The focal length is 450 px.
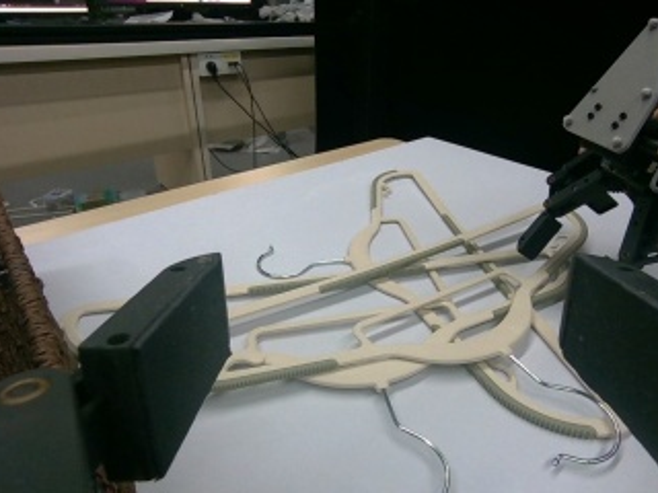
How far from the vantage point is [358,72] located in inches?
59.60

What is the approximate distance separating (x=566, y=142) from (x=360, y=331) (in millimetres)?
993

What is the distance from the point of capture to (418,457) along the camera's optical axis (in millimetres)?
234

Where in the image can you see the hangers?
(408, 348)

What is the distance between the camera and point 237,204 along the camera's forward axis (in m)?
0.52

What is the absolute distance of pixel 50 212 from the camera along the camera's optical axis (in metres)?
1.98

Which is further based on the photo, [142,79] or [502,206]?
[142,79]

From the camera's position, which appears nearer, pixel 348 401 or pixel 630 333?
pixel 630 333

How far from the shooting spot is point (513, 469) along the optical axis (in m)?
0.23

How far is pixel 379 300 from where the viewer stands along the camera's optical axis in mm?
355

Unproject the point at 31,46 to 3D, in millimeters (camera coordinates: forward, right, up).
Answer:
(1269, -808, 548)

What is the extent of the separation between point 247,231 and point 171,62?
138.3cm

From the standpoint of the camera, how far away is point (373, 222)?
1.534ft

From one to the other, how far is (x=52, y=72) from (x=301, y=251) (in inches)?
55.72

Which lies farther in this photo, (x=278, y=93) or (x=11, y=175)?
(x=278, y=93)

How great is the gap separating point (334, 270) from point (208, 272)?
30.5cm

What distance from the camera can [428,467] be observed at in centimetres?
22.8

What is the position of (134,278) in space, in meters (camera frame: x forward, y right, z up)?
(0.384, -0.162, -0.027)
